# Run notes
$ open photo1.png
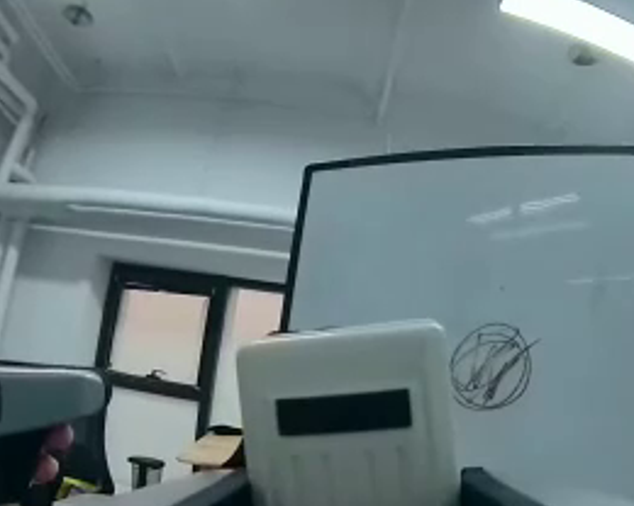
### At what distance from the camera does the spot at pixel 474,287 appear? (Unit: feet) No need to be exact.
2 feet

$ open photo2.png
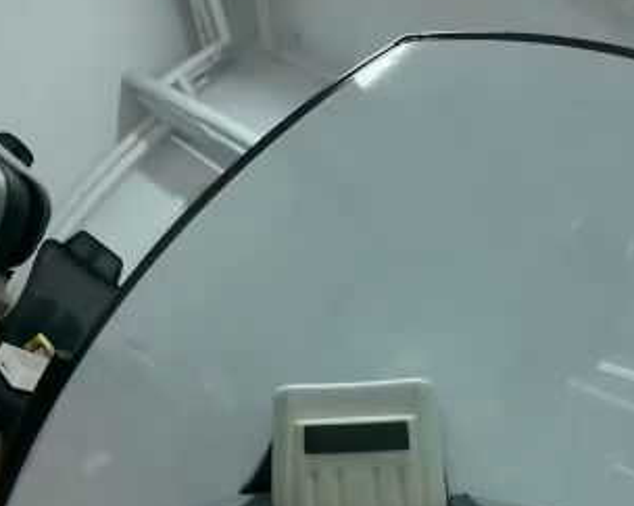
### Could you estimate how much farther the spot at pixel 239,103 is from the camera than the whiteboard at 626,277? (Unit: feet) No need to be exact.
8 feet

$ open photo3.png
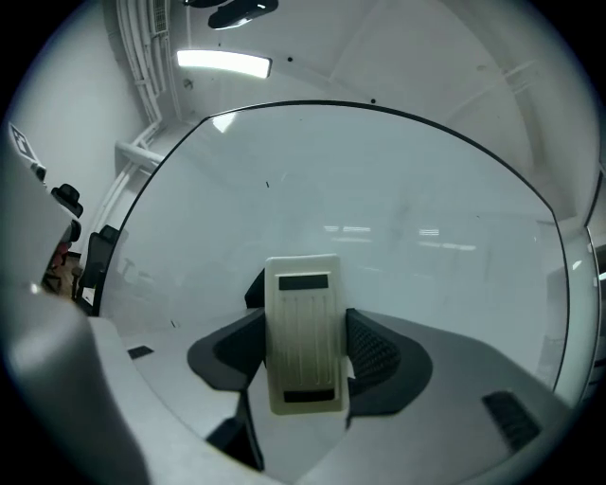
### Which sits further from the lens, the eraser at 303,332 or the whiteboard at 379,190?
the whiteboard

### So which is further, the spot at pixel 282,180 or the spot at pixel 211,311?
the spot at pixel 282,180

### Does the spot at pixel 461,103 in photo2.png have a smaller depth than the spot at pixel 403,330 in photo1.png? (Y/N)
N

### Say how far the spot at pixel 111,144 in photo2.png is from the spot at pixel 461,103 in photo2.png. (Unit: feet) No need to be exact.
11 feet

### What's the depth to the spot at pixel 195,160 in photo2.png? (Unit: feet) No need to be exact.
9 feet

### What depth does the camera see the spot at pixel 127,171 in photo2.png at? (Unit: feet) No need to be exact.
9 feet

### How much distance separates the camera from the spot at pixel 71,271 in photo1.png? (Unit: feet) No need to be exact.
8 feet

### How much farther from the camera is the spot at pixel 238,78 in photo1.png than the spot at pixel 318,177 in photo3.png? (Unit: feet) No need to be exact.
8 feet

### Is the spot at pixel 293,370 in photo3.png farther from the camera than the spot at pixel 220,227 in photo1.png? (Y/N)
N

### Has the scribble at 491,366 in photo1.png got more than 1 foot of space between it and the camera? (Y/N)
Y

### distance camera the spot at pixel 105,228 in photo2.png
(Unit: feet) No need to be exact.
8 feet

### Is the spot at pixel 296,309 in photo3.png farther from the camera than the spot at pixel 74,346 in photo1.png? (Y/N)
N

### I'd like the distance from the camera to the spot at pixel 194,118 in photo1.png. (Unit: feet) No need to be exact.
9 feet

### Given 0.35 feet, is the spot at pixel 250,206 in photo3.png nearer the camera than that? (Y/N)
N

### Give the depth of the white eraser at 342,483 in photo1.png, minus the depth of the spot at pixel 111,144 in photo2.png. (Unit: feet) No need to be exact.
-8 feet

